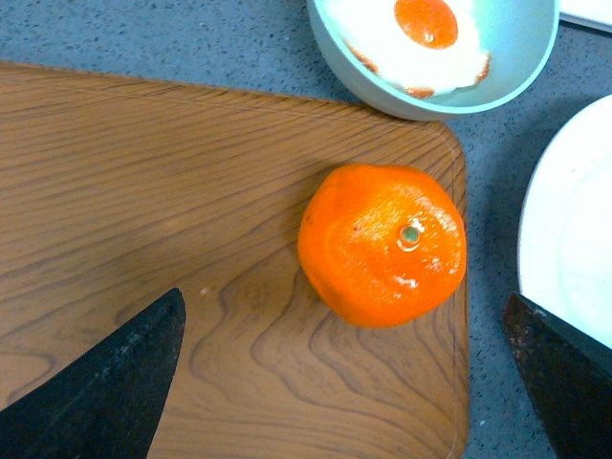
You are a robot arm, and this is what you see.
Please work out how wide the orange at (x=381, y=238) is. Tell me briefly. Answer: That'd be about 0.069m.
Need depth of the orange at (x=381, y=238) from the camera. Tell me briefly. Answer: 0.147m from the camera.
